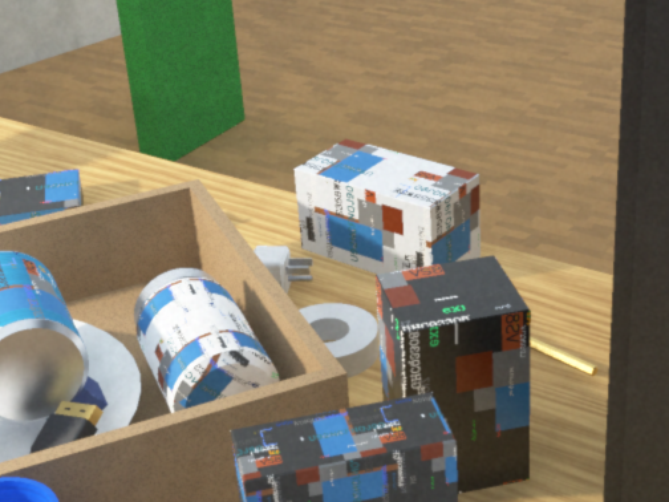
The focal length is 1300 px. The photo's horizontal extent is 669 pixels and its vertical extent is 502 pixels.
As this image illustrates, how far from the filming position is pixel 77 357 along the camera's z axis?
822mm

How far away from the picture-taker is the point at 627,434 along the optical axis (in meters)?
0.606

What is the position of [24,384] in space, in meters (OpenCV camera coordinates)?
(-0.193, 0.083, 0.815)

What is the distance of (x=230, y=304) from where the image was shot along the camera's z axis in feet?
2.850

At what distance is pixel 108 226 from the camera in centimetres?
99.7

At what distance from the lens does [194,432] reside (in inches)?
29.58

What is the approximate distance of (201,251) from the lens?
1027mm

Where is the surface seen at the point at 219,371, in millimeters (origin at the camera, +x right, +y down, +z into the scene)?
(-71, 74, 806)

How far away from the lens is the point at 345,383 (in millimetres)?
778

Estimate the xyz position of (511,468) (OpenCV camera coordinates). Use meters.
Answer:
(0.107, 0.131, 0.785)

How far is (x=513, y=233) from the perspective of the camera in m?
2.762

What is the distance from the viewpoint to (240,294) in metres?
0.935

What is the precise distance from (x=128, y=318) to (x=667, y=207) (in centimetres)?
53.5
